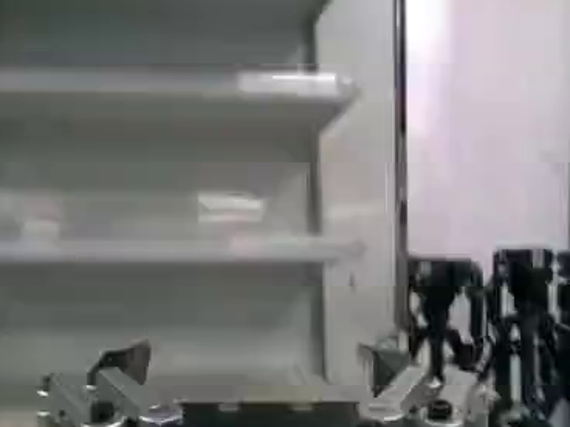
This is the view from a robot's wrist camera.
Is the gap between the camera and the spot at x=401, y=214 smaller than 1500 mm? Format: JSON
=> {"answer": true}
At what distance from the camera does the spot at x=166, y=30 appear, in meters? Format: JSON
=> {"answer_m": 1.446}
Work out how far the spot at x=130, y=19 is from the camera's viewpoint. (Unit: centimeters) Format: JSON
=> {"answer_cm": 142.0}
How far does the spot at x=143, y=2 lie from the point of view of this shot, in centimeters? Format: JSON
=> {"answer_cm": 141.6}
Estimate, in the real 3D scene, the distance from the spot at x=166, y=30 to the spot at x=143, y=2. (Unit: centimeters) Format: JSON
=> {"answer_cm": 9.7}
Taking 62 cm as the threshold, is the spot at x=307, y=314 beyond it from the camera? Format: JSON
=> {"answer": true}
